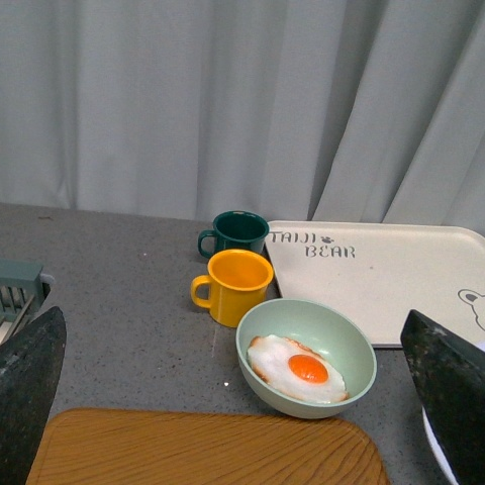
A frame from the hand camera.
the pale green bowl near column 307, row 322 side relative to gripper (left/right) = right
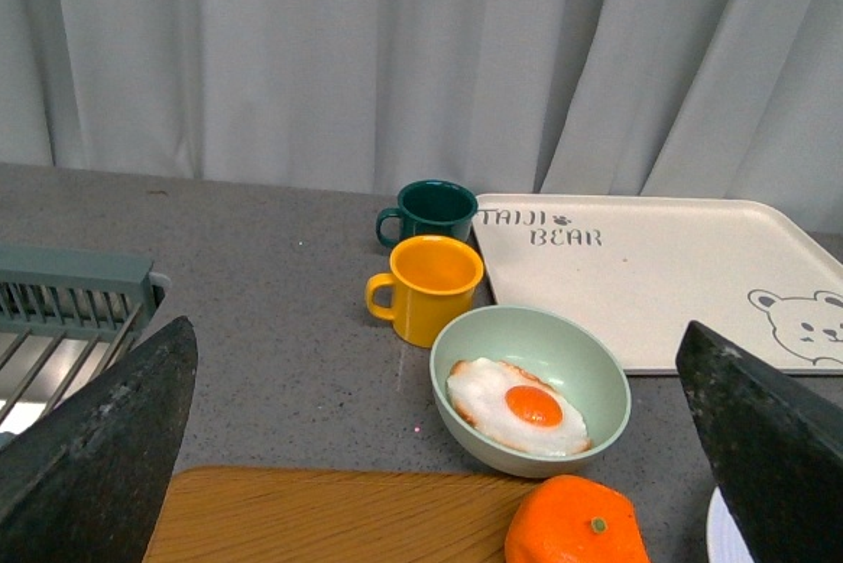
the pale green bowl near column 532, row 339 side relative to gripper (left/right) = right
